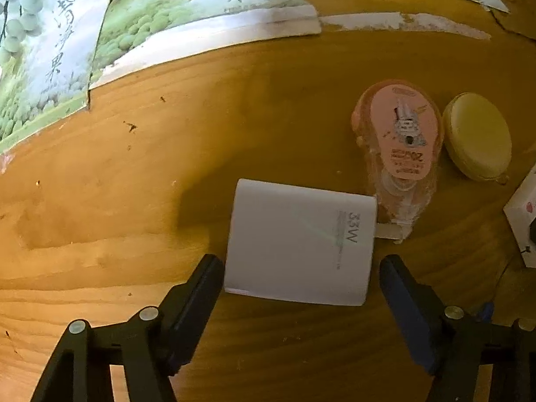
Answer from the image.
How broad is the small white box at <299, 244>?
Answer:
0.054 m
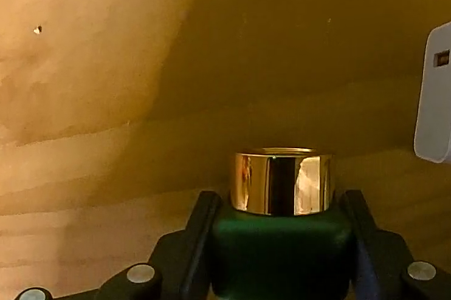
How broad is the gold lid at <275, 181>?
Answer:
0.017 m
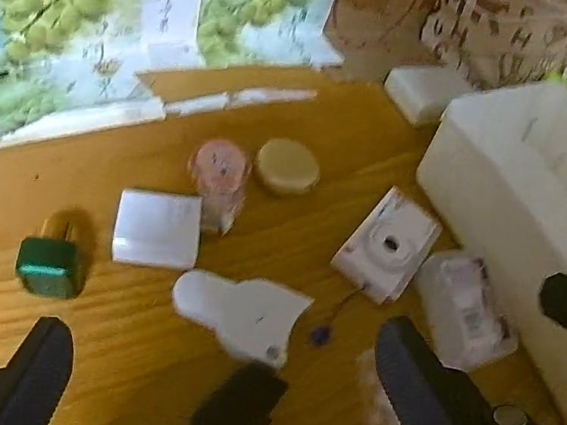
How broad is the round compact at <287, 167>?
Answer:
0.052 m
